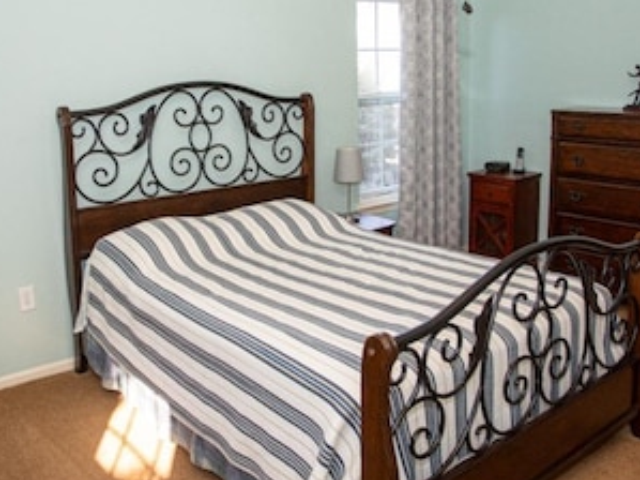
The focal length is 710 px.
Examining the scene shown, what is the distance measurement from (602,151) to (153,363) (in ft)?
9.54

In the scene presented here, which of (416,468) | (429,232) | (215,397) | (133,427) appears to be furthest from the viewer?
(429,232)

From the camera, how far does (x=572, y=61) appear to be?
4680 mm

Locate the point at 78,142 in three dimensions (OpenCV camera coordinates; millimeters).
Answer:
(-1178, -477, 3359)

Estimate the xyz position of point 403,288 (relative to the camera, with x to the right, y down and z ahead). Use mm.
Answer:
(327, 184, 2841)

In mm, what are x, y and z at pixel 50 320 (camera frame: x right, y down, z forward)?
(-1336, 390, 3485)

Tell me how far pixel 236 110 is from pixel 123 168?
0.73m

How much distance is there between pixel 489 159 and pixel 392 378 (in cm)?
363

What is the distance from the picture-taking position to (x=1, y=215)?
323 centimetres

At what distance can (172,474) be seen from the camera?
2.73 metres

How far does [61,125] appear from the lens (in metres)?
3.26

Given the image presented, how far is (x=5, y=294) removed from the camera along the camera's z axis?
10.9 feet

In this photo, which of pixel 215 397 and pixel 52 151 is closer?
pixel 215 397

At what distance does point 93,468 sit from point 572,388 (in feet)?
5.93

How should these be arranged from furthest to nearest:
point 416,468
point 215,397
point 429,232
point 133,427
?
point 429,232 > point 133,427 > point 215,397 > point 416,468

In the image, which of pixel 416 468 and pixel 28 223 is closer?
pixel 416 468

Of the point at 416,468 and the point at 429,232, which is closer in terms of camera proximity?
the point at 416,468

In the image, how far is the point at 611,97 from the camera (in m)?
4.56

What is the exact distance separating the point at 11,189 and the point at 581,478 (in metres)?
2.68

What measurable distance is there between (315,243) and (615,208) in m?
1.91

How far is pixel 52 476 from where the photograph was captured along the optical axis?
8.92 feet

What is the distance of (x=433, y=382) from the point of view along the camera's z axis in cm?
204

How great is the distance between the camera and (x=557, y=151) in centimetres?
446
